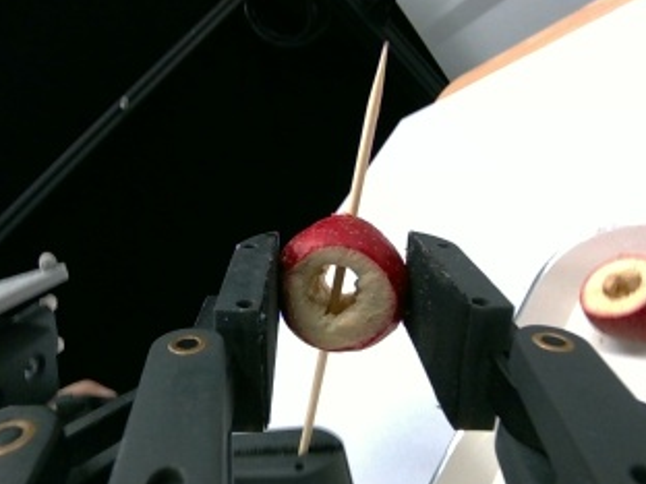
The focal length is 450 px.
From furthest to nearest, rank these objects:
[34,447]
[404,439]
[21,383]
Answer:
[404,439]
[21,383]
[34,447]

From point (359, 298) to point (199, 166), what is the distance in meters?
1.20

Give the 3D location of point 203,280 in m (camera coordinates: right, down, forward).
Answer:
(-0.322, 0.103, 1.204)

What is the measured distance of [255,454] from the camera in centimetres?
13.0

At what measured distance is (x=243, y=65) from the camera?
1289 mm

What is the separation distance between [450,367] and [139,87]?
122.4cm

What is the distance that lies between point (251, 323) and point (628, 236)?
164 millimetres

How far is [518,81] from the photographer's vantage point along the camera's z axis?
0.40 m

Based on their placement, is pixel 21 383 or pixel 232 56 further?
pixel 232 56

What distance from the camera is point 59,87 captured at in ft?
3.50

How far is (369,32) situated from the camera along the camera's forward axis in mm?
1323

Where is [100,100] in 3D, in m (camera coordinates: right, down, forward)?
(-0.561, -0.357, 1.106)

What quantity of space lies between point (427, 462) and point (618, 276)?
0.344 feet

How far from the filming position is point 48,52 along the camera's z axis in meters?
1.06

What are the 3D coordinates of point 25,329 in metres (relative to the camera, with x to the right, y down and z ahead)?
(-0.101, 0.030, 0.148)

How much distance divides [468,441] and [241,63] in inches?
51.25

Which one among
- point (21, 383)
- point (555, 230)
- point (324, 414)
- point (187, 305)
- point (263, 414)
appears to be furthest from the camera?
point (187, 305)

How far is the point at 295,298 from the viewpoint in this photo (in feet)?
0.28

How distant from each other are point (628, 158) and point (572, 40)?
0.20 meters

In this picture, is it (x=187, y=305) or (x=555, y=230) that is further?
(x=187, y=305)

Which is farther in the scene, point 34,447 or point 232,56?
point 232,56

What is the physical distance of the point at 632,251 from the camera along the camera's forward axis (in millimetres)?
175

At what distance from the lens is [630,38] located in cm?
30.4
